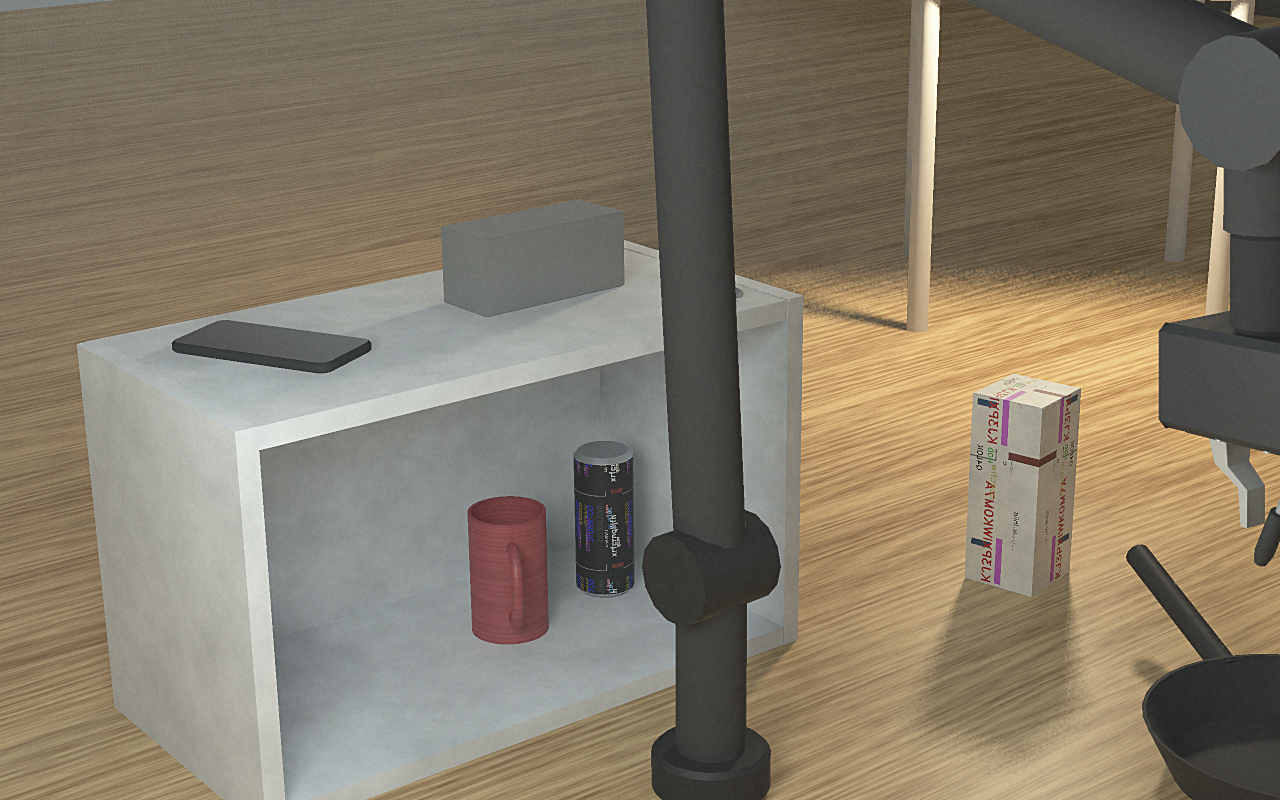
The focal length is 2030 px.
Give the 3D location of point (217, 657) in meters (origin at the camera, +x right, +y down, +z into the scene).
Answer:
(-0.308, 0.188, 1.484)

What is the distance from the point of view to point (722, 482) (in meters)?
1.441

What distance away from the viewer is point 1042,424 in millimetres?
1809

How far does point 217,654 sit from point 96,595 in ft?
1.475

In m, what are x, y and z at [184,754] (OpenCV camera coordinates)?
(-0.353, 0.274, 1.575)

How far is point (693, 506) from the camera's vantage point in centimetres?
144.6

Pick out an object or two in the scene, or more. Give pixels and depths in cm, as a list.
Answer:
- phone (272, 346): 153.7 cm
- box (532, 257): 164.8 cm

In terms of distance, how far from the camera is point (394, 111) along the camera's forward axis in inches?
162.62

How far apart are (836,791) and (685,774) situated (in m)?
0.123

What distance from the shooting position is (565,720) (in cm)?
163.7

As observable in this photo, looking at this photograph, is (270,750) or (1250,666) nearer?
(270,750)

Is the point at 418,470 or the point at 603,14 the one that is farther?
the point at 603,14

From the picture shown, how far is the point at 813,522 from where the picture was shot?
2039 millimetres

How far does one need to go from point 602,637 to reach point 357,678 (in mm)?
215

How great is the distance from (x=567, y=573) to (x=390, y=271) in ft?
3.840

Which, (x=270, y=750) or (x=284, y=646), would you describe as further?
(x=284, y=646)

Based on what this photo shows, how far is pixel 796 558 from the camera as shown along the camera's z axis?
1.757 metres

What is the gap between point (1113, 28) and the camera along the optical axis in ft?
3.568
